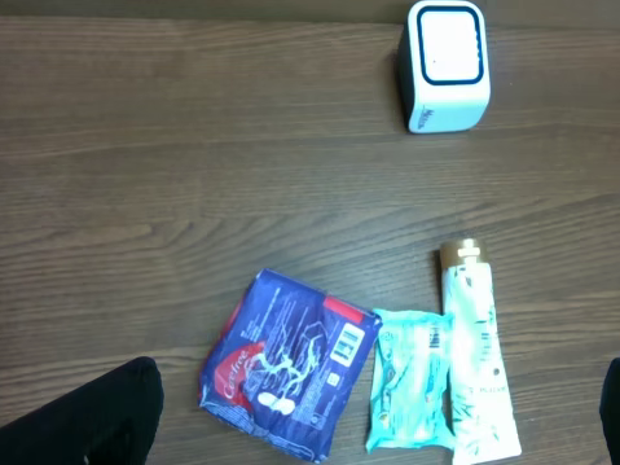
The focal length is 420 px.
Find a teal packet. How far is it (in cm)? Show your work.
Location: (408, 425)
Endpoints: (373, 381), (447, 381)
Span in the image = 447 - 373 = 74 px
True span: about 7.0 cm
Depth = focal length * true span / span in the image = 420 * 7.0 / 74 = 39.7 cm
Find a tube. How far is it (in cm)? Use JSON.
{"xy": [480, 394], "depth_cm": 38.8}
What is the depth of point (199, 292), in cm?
40.6
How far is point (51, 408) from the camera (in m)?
0.069
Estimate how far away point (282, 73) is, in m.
0.495
